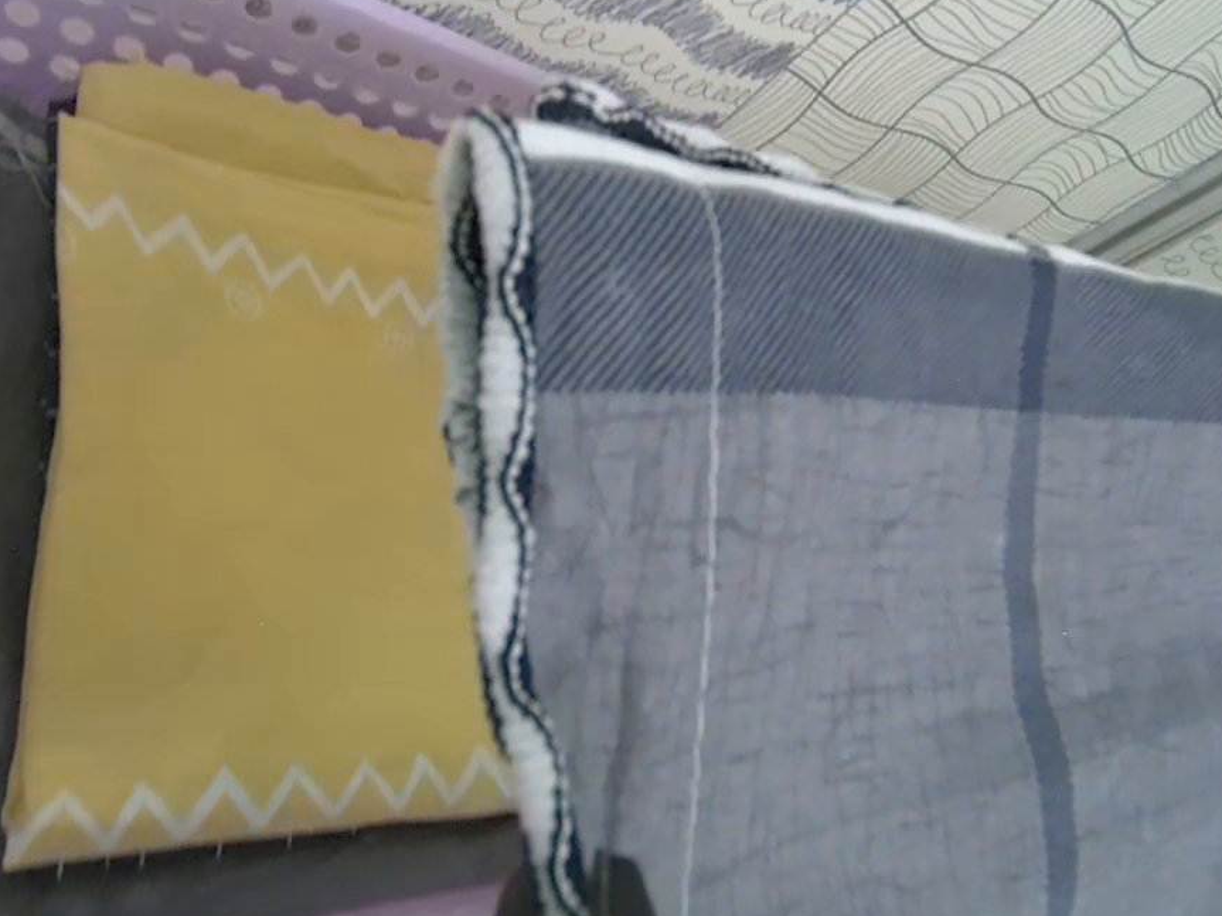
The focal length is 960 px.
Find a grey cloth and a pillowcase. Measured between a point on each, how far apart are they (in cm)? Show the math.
Grey cloth: at (969, 538), depth ~ 14.0 cm
Pillowcase: at (251, 693), depth ~ 22.7 cm
Difference across the image ~ 14.3 cm
Depth difference = 22.7 - 14.0 = 8.7 cm
Straight-line distance = sqrt(difference across the image**2 + depth difference**2) = sqrt(14.3**2 + 8.7**2) = 16.7 cm
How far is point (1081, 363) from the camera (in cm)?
15.2
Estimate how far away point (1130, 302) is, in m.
0.158
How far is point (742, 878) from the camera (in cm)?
11.7
